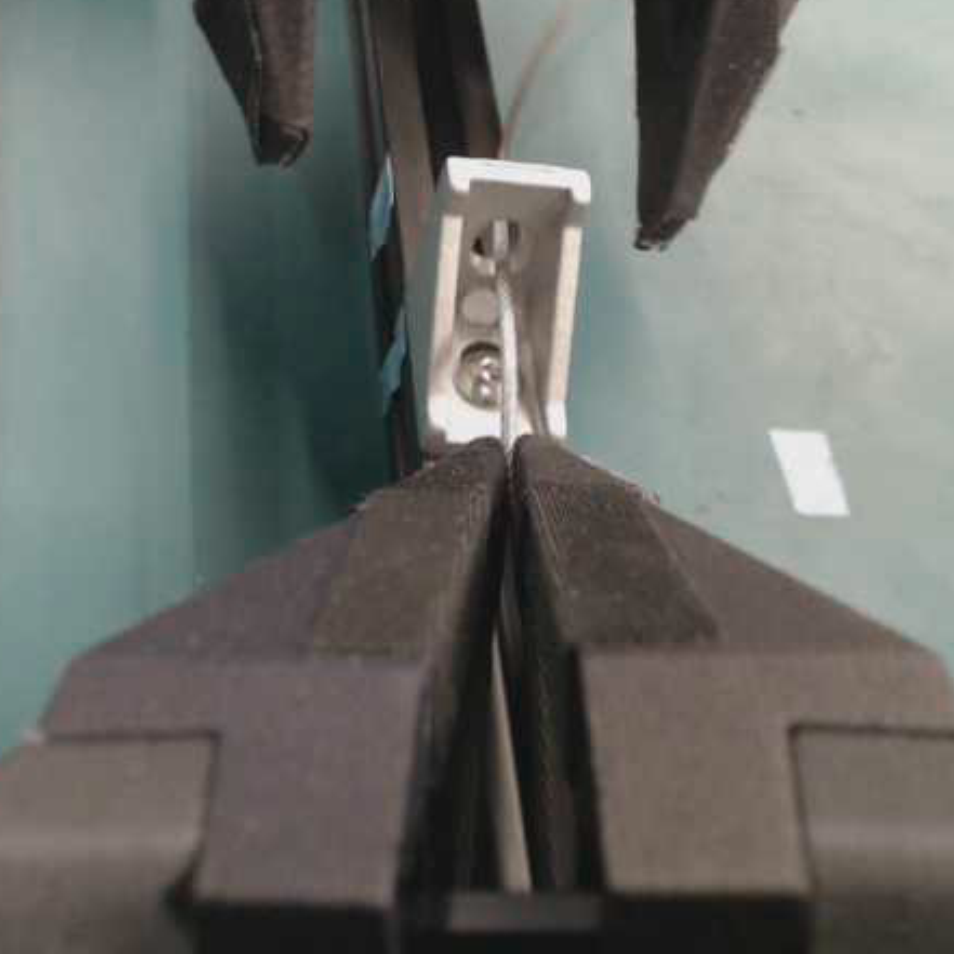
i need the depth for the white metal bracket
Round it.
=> About 0.18 m
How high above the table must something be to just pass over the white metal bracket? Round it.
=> About 0.06 m
